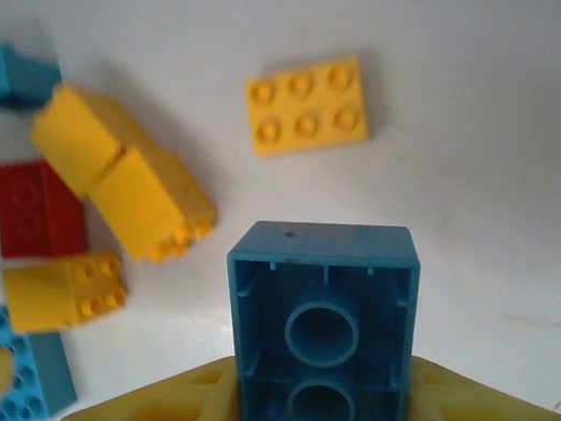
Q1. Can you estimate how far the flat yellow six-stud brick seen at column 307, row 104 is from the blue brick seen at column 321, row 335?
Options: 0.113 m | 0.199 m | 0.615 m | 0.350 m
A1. 0.113 m

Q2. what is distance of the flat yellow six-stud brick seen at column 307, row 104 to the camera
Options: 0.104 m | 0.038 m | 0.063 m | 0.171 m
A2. 0.171 m

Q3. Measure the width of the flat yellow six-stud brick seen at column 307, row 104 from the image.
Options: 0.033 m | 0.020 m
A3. 0.033 m

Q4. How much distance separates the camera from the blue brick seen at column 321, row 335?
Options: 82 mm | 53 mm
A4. 82 mm

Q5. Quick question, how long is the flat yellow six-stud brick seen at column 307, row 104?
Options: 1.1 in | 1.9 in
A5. 1.9 in

